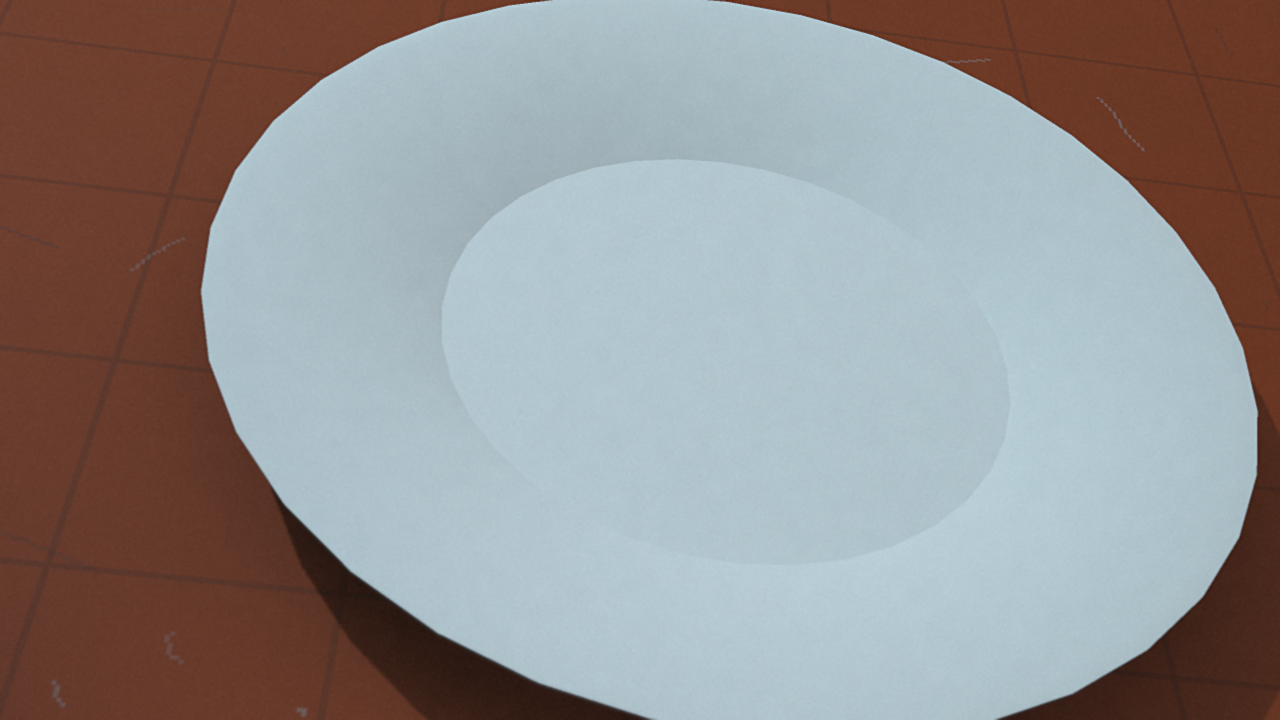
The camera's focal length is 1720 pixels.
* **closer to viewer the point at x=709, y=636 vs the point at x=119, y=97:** The point at x=709, y=636.
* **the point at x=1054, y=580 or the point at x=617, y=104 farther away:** The point at x=617, y=104.
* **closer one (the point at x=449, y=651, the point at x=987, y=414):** The point at x=449, y=651.
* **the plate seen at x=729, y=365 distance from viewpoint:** 270 mm.
